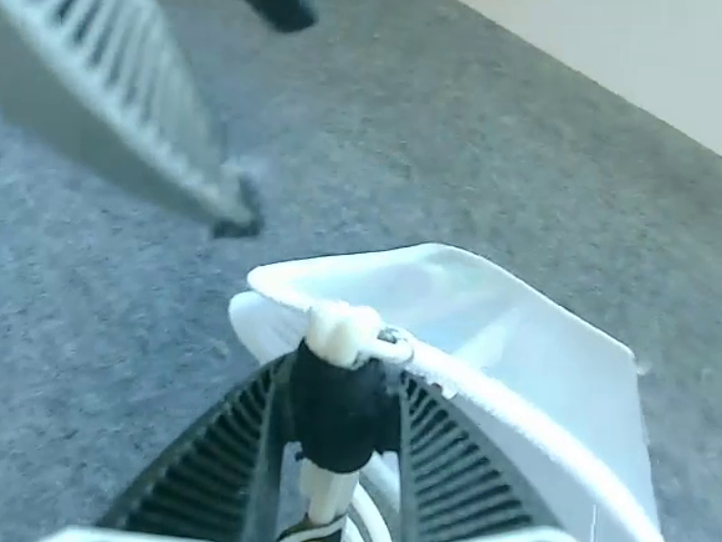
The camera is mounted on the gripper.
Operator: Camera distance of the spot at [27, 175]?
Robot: 323 mm
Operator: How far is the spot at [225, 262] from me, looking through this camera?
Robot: 309 mm
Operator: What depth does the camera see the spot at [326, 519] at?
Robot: 122 mm
